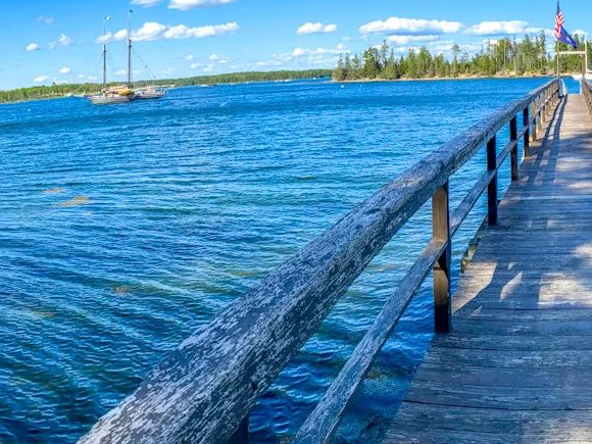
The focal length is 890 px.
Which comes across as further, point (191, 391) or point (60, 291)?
point (60, 291)

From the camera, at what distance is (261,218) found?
14.7 m

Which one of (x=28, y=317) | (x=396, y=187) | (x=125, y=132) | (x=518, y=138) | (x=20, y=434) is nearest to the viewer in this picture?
(x=396, y=187)

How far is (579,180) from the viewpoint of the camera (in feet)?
37.5

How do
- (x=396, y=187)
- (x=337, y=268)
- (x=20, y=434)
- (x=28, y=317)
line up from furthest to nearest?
1. (x=28, y=317)
2. (x=20, y=434)
3. (x=396, y=187)
4. (x=337, y=268)

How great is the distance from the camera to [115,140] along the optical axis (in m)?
43.5

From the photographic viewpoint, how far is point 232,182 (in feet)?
68.0

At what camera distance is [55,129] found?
212ft

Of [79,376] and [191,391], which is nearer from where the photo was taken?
[191,391]

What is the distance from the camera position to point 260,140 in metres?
38.1

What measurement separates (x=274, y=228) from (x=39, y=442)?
8.15 metres

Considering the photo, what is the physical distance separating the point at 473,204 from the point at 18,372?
3800mm

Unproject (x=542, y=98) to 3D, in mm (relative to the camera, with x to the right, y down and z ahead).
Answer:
(6059, -3135, 23630)

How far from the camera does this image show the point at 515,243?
7404 mm

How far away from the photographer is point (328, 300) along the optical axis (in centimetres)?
237

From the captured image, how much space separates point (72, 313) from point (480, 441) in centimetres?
600

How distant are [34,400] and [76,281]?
150 inches

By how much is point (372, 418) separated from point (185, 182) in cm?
1598

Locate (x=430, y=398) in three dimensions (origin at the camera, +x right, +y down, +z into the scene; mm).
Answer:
(543, 747, 3902)

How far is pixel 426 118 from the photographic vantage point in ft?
181

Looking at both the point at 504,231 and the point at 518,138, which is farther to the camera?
the point at 518,138

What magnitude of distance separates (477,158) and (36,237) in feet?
49.4

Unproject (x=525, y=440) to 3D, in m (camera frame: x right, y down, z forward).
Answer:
(0.83, 0.81, 3.49)
